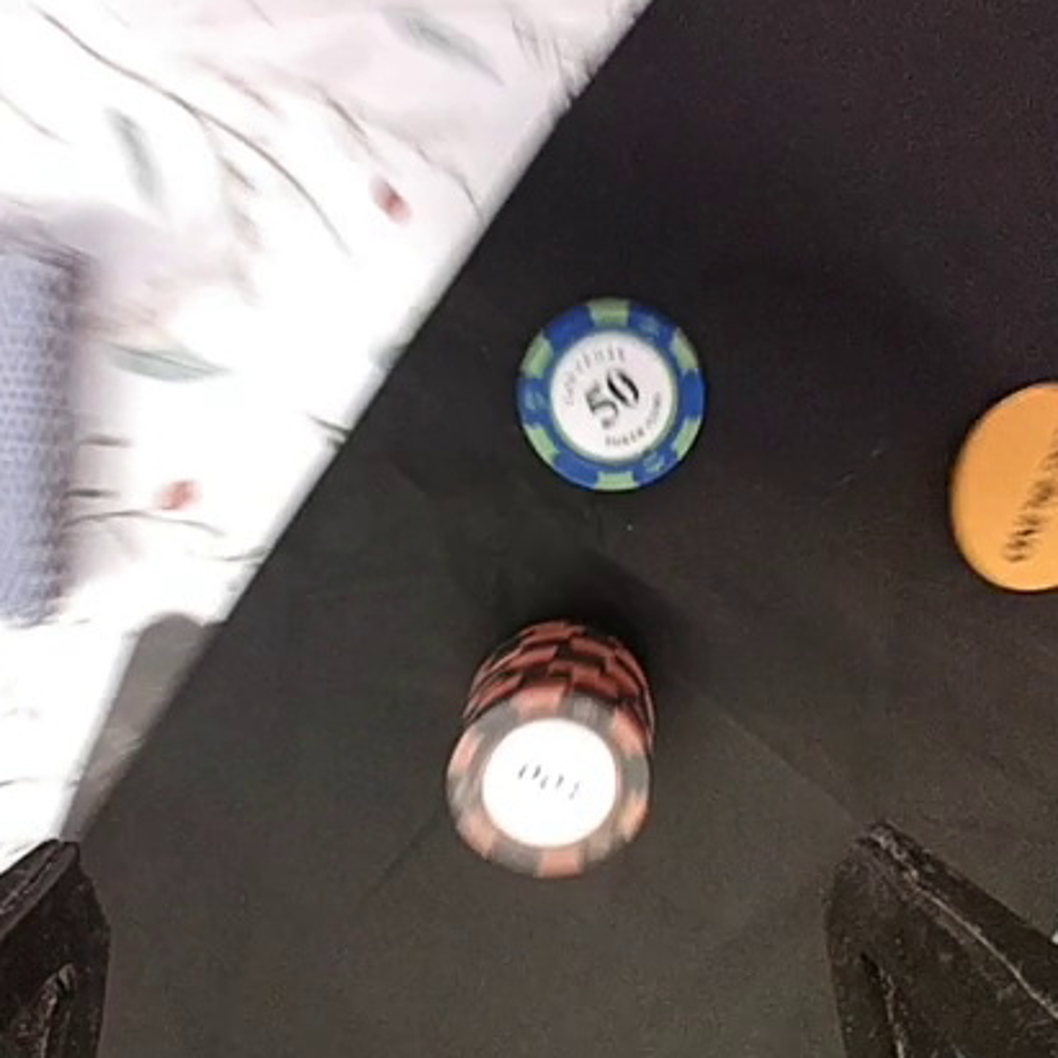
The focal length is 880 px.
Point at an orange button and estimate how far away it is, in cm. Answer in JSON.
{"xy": [1041, 485], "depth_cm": 17.4}
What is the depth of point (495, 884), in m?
0.199
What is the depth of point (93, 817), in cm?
21.1
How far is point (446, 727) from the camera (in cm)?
19.7
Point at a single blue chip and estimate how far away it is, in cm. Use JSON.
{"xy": [611, 397], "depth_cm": 18.5}
